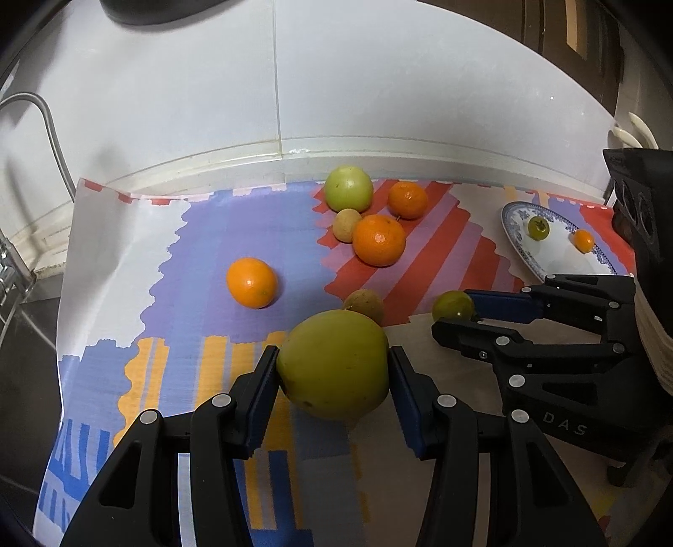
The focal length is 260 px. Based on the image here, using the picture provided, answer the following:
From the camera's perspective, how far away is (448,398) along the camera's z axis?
7.2 cm

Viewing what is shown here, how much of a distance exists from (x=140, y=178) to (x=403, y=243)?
31.5 cm

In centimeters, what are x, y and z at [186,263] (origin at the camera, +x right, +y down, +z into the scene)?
(-13.1, -2.0, 20.2)

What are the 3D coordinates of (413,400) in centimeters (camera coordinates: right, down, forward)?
(2.6, 3.7, 7.6)

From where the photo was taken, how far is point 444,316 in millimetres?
144

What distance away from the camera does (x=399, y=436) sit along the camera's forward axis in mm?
116

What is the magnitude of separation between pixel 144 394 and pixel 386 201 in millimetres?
278

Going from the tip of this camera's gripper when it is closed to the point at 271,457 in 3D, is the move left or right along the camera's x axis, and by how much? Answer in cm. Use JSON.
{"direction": "left", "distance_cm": 3.1}

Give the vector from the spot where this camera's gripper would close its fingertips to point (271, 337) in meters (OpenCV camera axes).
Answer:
(-0.039, -0.003, 0.026)

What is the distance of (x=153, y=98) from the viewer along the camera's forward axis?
0.17 metres

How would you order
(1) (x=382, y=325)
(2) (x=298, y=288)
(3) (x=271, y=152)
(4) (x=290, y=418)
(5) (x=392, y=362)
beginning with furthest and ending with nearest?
1. (3) (x=271, y=152)
2. (2) (x=298, y=288)
3. (1) (x=382, y=325)
4. (4) (x=290, y=418)
5. (5) (x=392, y=362)

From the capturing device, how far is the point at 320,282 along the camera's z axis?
189mm

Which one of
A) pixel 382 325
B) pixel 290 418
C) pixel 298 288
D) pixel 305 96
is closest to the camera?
pixel 290 418

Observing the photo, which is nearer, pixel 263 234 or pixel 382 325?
pixel 382 325

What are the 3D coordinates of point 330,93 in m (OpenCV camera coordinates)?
(-0.003, -0.202, 0.216)

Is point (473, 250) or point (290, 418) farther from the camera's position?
point (473, 250)

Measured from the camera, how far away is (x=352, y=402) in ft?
0.29

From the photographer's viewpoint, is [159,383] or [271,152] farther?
[271,152]

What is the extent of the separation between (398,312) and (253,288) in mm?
96

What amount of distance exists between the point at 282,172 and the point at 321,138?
0.06 m

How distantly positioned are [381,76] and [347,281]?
0.730 feet

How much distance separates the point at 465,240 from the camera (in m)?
0.23

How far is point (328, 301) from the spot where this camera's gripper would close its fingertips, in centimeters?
5.3

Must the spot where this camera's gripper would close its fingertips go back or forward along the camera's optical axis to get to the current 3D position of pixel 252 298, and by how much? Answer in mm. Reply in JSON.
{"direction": "forward", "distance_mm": 28}

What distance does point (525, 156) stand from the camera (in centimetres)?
27.9

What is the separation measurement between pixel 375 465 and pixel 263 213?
233mm

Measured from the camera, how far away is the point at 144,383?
127 millimetres
